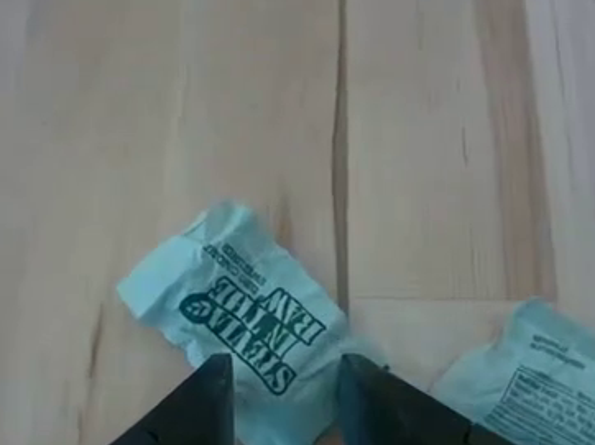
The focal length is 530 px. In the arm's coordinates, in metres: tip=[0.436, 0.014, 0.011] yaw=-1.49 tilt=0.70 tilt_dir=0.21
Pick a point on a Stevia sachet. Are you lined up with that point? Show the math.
Stevia sachet: pixel (240, 327)
Spot straight below the gripper: (290, 378)
Error right in the picture ≈ -0.010 m
Error up in the picture ≈ 0.011 m
Picture right, in the arm's axes = (cos(yaw), sin(yaw)) = (cos(-1.49), sin(-1.49)) = (0.081, -0.997)
Picture up, in the arm's axes = (-sin(yaw), cos(yaw)) = (0.997, 0.081)
Move = error right × picture right + error up × picture up = -0.010 × (0.081, -0.997) + 0.011 × (0.997, 0.081) = (0.010, 0.011) m
Target = tip + move = (0.436, 0.014) + (0.010, 0.011) = (0.446, 0.025) m
Length of the move = √(0.010² + 0.011²) = 0.015 m
Lined up (within 0.02 m)? 0.015 < 0.02, so yes
